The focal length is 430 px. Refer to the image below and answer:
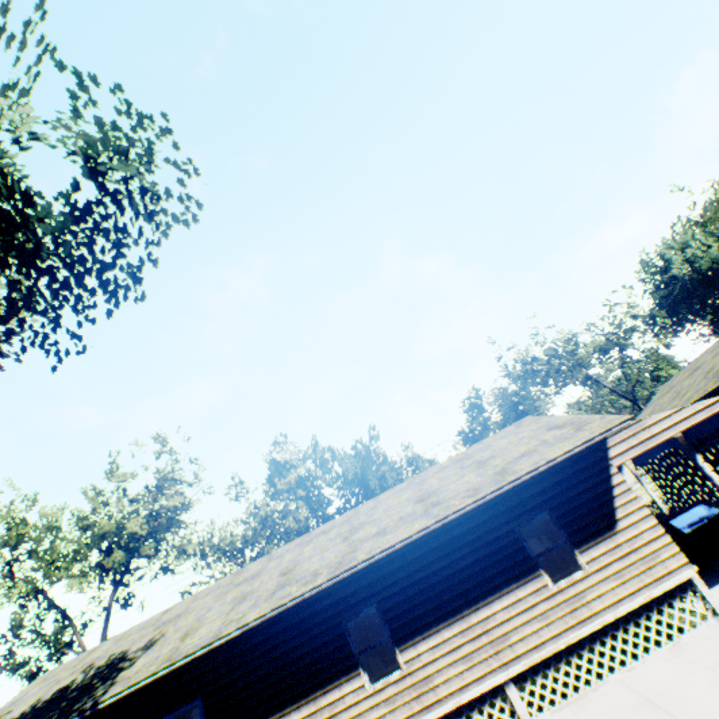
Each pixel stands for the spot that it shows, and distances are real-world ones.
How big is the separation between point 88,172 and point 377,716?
13.7 metres

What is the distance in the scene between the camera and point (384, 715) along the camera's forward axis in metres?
10.1

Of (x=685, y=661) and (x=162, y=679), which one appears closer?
(x=685, y=661)

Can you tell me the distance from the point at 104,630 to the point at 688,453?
32.5 meters

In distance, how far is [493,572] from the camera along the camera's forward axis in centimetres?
1095

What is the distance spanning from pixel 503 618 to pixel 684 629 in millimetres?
3915

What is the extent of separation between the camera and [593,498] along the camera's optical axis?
11265 millimetres

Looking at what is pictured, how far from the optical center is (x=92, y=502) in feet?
85.1

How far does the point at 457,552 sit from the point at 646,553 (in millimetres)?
4449

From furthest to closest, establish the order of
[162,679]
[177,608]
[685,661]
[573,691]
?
[177,608] → [162,679] → [573,691] → [685,661]

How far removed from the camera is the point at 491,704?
39.9ft

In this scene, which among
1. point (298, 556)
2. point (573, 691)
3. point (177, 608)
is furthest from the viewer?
point (177, 608)

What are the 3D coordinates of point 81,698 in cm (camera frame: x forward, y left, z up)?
(1100, 708, -864)

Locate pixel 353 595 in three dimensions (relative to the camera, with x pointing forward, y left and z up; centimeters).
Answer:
(1126, 16, -612)

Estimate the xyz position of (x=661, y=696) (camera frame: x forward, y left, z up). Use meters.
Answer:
(8.15, -5.58, -6.24)

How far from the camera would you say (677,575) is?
33.8 feet

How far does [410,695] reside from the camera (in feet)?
33.5

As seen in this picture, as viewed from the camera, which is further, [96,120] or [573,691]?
[573,691]

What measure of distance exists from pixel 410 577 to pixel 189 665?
242 inches

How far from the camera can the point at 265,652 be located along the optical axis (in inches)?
436

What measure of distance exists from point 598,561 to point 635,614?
49.4 inches

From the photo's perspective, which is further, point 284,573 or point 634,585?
point 284,573

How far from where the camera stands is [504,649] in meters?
10.3
